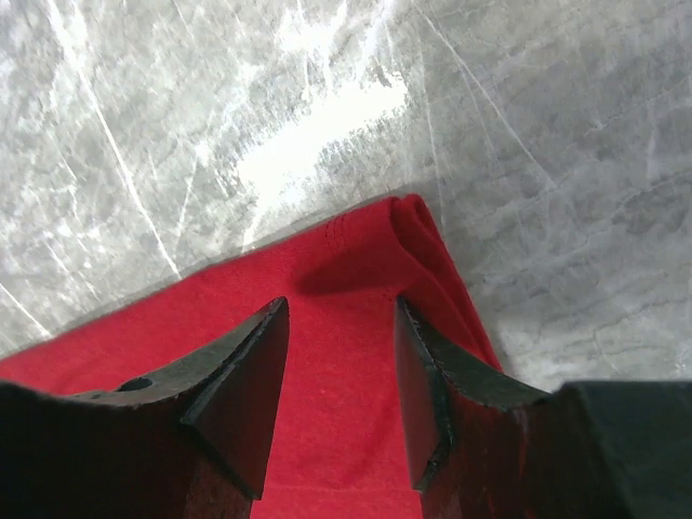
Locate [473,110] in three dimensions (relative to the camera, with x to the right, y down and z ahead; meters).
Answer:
(0.032, -0.040, 0.115)

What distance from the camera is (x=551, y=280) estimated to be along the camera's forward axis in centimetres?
12.9

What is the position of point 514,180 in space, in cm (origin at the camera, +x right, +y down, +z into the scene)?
(4.5, -2.2, 12.0)

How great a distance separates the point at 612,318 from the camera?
128mm

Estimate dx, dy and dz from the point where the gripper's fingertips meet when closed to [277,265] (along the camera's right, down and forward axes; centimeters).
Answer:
(-2.4, -1.5, 1.0)

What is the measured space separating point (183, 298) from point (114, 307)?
0.055 metres

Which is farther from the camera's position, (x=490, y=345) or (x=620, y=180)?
(x=490, y=345)

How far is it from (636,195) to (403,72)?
70 millimetres

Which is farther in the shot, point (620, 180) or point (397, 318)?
point (397, 318)

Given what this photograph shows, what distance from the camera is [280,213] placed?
0.500 feet

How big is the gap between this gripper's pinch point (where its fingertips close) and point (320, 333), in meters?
0.025

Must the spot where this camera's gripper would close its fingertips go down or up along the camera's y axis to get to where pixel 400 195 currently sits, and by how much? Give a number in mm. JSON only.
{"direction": "up", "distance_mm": 38}

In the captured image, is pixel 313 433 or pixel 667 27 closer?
pixel 667 27

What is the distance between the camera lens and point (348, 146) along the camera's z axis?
0.132 meters

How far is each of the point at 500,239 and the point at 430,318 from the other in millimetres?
36

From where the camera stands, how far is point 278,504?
0.782 ft

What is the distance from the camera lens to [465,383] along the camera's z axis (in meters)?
0.077

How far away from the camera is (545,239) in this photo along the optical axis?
12.4cm

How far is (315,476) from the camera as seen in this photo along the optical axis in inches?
8.45

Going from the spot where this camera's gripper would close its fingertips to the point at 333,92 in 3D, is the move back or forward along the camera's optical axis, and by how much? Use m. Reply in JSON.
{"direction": "back", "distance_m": 0.023}

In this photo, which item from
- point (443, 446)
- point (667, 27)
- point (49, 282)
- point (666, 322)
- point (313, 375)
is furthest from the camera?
point (49, 282)

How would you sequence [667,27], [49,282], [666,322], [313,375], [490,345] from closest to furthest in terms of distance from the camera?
[667,27]
[666,322]
[490,345]
[313,375]
[49,282]

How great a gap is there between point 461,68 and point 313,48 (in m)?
0.043

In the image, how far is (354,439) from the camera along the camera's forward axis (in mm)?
193

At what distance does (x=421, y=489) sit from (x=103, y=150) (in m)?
0.167

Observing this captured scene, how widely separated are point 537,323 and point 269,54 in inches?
4.69

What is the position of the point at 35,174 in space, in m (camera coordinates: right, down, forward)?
(-0.144, -0.037, 0.190)
